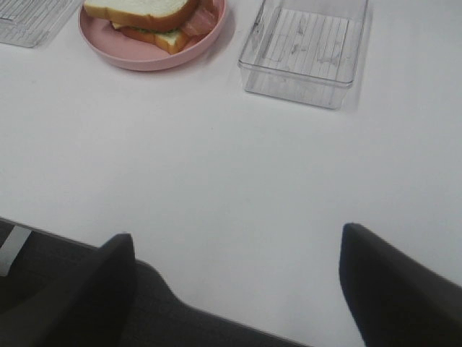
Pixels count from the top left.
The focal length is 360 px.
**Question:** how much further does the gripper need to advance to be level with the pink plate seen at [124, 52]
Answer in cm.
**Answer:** 40 centimeters

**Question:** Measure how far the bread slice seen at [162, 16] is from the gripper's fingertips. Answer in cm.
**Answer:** 41 centimeters

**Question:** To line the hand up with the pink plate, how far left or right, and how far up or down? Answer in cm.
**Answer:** left: 13 centimeters, up: 3 centimeters

